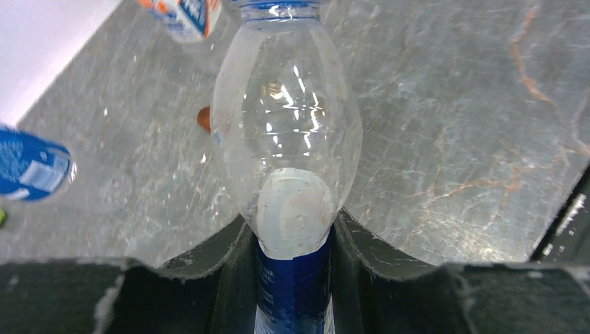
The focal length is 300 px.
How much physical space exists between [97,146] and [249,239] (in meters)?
0.451

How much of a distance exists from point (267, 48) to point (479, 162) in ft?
0.947

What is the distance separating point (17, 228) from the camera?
0.437 metres

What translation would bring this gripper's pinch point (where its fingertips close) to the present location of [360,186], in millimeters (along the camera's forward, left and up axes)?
(178, -68, -1)

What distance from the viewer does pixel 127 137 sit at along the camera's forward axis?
43.3cm

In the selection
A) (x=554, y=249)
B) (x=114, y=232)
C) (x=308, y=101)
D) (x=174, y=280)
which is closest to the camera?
(x=174, y=280)

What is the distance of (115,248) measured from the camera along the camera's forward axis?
384 millimetres

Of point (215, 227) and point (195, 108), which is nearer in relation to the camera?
point (215, 227)

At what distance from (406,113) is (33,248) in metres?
0.531

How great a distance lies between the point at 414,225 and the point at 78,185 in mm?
363

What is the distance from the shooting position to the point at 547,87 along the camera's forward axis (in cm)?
30.8

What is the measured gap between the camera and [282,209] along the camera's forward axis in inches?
3.48

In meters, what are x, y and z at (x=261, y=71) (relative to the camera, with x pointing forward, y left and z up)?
(0.090, 0.012, 0.029)

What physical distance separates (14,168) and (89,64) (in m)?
0.309

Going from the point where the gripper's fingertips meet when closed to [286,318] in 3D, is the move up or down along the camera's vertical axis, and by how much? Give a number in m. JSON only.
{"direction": "down", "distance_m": 0.035}

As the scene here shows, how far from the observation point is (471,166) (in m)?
0.304

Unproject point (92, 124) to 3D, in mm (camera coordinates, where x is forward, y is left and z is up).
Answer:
(459, 320, 67)

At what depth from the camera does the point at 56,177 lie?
302 millimetres

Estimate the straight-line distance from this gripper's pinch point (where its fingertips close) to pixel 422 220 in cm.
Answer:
20.0

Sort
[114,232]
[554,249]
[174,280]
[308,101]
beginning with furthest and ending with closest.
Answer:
1. [114,232]
2. [554,249]
3. [308,101]
4. [174,280]

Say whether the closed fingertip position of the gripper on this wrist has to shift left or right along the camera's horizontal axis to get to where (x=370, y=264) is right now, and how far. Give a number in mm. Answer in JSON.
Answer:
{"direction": "right", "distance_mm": 19}

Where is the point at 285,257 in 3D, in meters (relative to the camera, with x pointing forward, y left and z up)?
(0.094, 0.004, -0.028)

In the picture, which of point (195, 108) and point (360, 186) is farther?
point (195, 108)

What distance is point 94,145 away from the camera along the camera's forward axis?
1.458ft

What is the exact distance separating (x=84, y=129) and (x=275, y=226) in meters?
0.499

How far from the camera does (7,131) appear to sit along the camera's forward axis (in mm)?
268

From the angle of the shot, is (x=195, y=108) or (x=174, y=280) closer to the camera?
(x=174, y=280)
